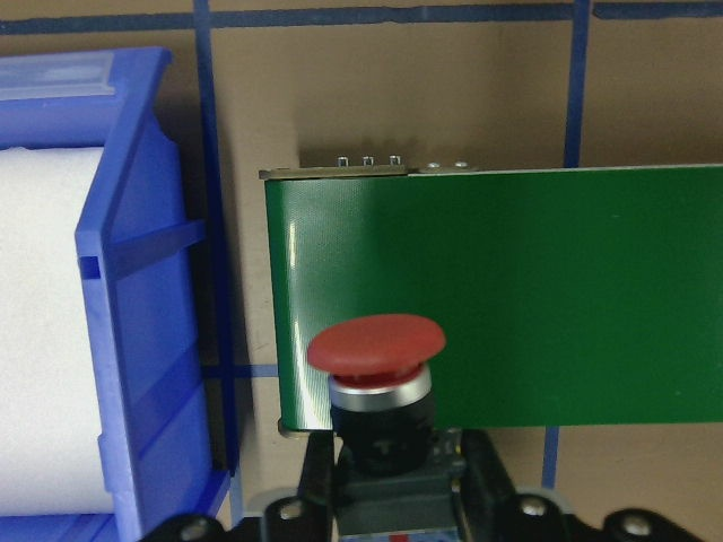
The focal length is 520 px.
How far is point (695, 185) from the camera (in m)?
0.282
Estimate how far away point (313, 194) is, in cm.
28.7
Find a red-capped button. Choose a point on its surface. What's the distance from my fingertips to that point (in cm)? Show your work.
Where the fingertips would meet: pixel (405, 460), depth ≈ 16.0 cm
Red-capped button: pixel (375, 344), depth ≈ 13.6 cm
Forward = object depth - fingertip depth = 13.6 - 16.0 = -2.4 cm
Right of the fingertips ≈ -1.0 cm
Down from the fingertips ≈ -3.9 cm
Total distance = √(forward² + right² + down²) = √((-2.4)² + (-1.0)² + (-3.9)²) = 4.7 cm
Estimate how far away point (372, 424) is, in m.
0.133
